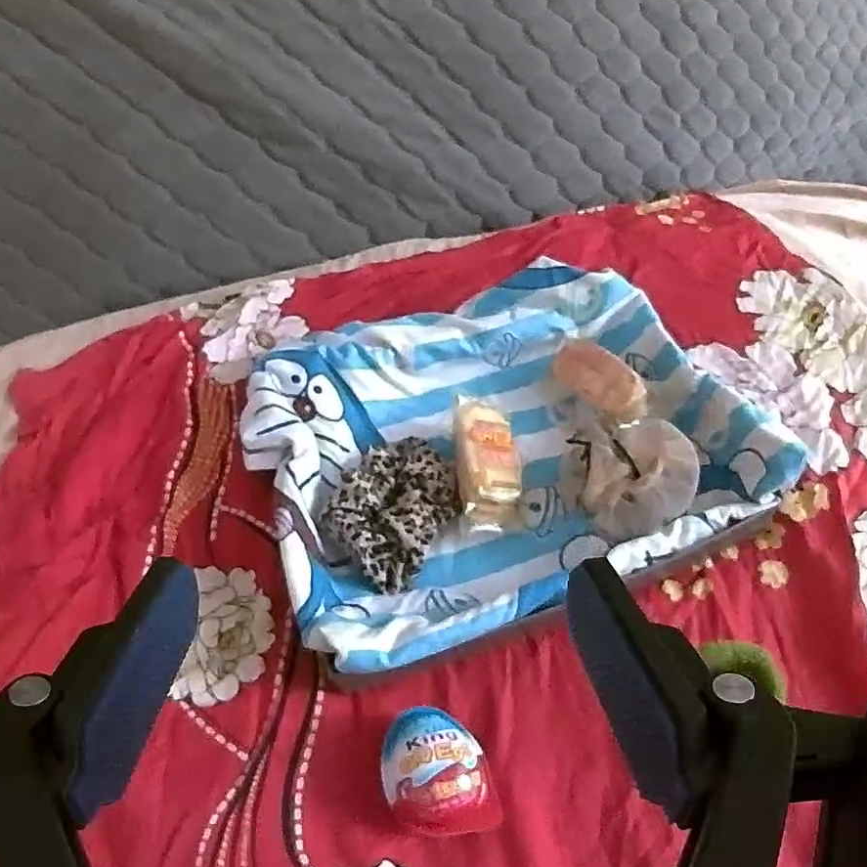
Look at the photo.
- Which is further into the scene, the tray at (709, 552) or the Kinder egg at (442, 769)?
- The tray is further away.
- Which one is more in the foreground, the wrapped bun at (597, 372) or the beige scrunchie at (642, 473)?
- The nearer one is the beige scrunchie.
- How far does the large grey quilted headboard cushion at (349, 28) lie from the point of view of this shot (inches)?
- Its depth is about 20.4in.
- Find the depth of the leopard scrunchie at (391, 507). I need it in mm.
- I'd estimate 381mm.
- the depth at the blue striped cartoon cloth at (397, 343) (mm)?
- Looks like 460mm.
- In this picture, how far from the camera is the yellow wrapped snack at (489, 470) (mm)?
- Roughly 378mm from the viewpoint.
